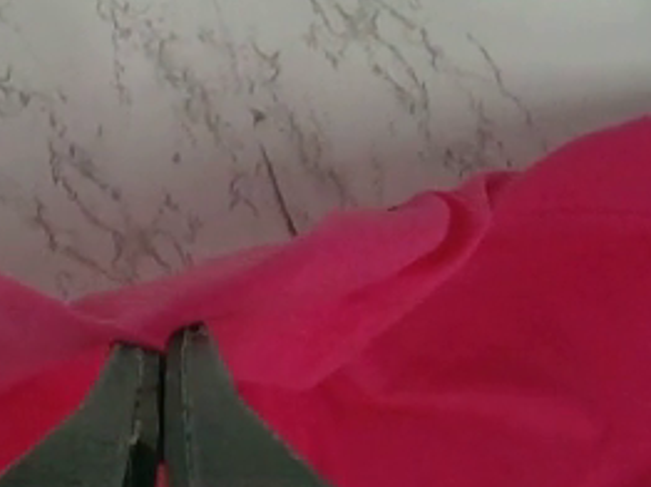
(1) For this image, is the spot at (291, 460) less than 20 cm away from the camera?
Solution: Yes.
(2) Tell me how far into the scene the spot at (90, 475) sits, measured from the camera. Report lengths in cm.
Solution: Somewhere near 8.7 cm.
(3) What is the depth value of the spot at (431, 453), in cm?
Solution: Its depth is about 38.1 cm.
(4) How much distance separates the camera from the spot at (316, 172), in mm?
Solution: I'd say 376 mm.
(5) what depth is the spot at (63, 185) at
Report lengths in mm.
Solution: The depth is 326 mm.
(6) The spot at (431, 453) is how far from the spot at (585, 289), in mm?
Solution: About 98 mm apart.
